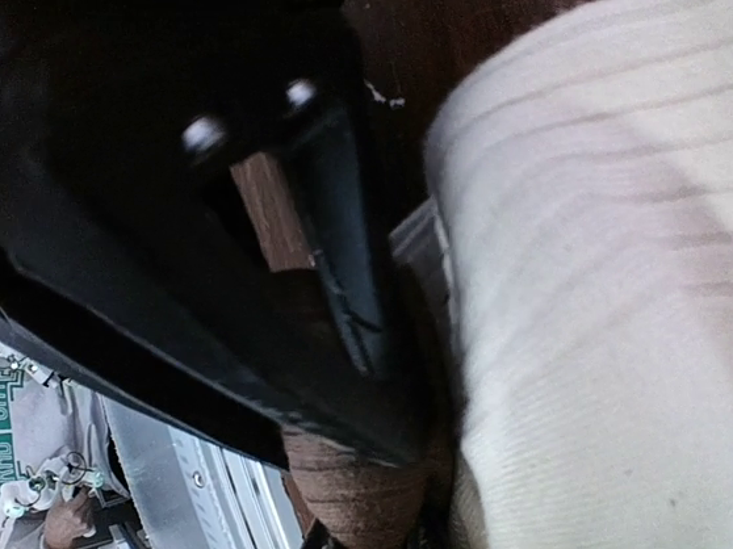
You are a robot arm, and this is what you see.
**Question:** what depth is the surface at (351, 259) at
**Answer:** About 2.9 inches.

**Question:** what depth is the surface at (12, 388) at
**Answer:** About 27.4 inches.

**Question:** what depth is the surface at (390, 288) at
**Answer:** About 3.0 inches.

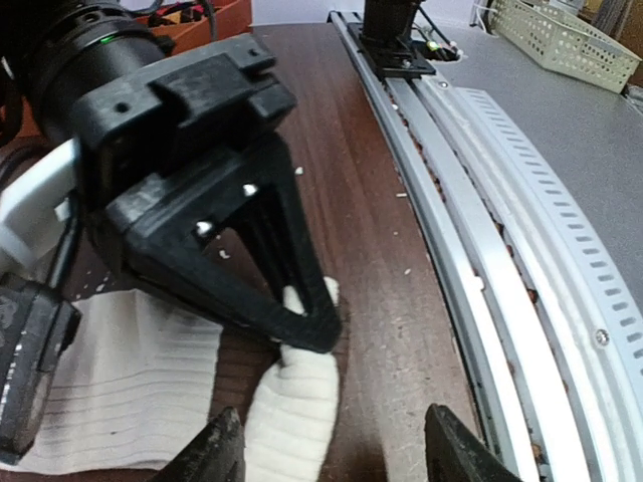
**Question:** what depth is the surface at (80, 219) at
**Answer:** About 3.6 inches.

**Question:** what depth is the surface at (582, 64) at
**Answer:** About 14.8 inches.

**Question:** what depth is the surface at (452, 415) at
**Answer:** About 3.2 inches.

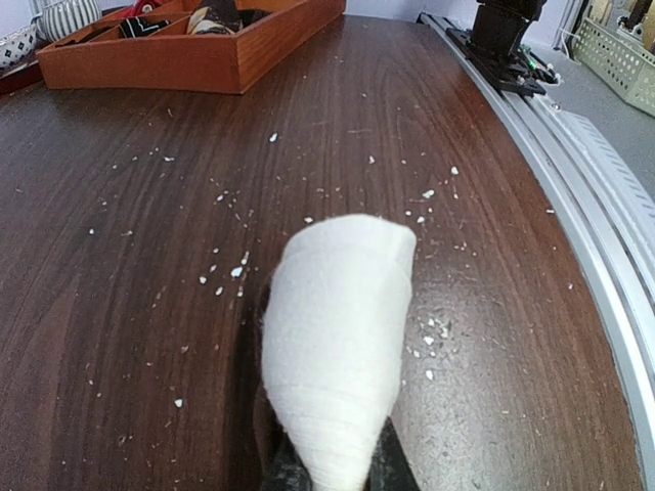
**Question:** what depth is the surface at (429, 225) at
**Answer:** About 6.8 inches.

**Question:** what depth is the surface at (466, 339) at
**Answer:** About 5.3 inches.

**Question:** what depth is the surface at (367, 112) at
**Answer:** About 9.4 inches.

